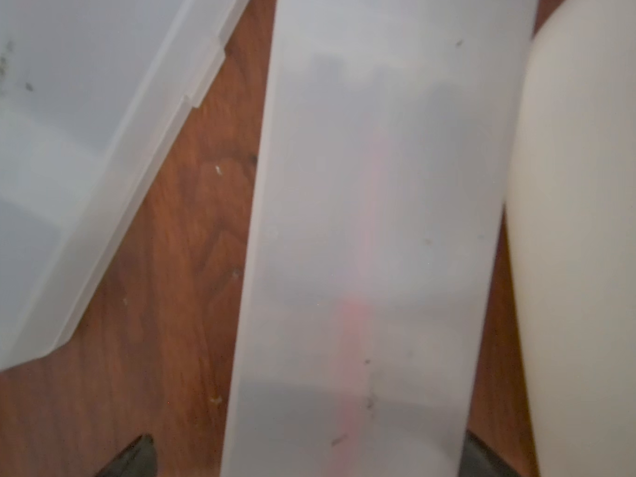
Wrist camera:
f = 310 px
<question>would 2 centimeters of forward travel leave the gripper short of the white storage box at (36, 83)
Reply YES or NO.</question>
<answer>YES</answer>
<question>In its own camera frame, must the tool tip rise or drop to point straight at the white storage box at (36, 83)?</question>
<answer>up</answer>
